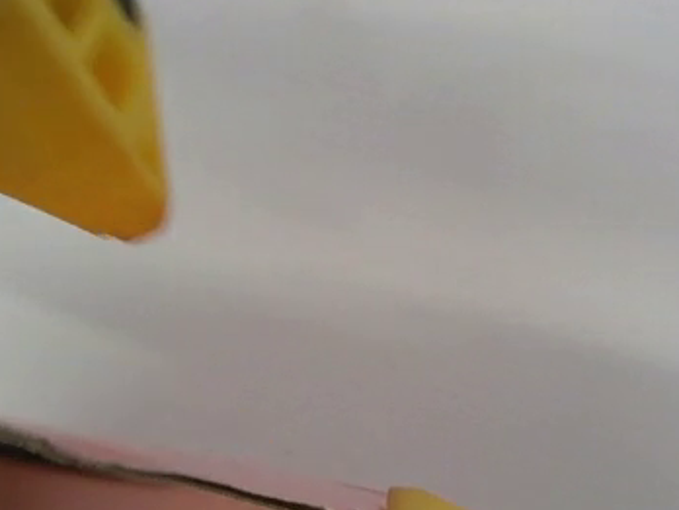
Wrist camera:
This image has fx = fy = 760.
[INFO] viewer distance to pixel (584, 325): 0.221 metres
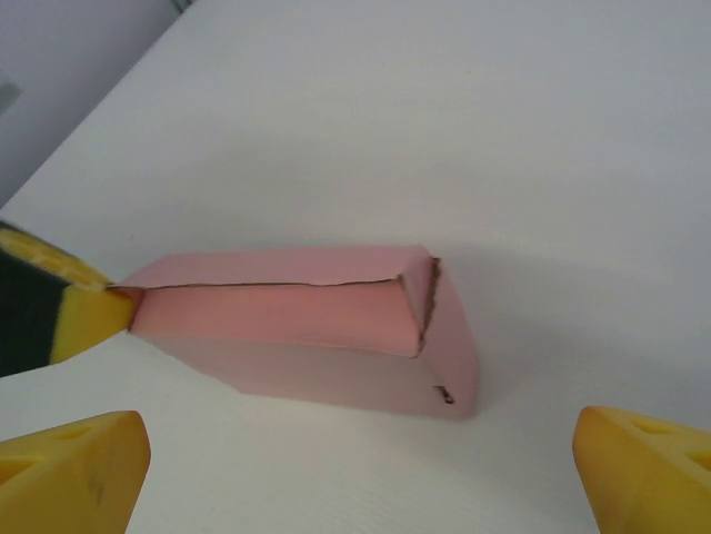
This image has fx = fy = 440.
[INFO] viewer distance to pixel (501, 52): 0.374 metres
